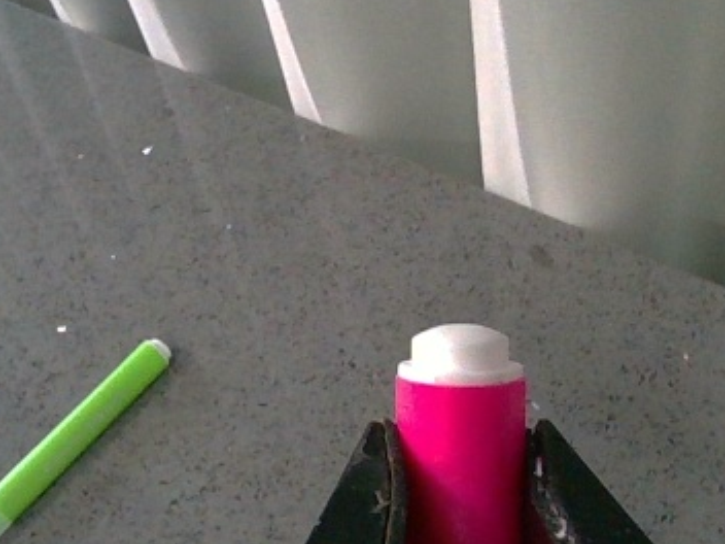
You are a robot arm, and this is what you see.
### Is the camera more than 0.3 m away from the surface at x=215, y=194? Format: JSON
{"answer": true}

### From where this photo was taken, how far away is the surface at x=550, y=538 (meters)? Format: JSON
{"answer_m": 0.077}

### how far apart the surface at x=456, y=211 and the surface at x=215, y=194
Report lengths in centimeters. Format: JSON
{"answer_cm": 14.6}

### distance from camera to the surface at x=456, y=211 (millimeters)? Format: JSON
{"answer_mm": 434}

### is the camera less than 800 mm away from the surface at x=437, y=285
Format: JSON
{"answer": true}

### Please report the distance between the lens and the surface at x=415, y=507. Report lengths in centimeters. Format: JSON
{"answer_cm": 9.0}

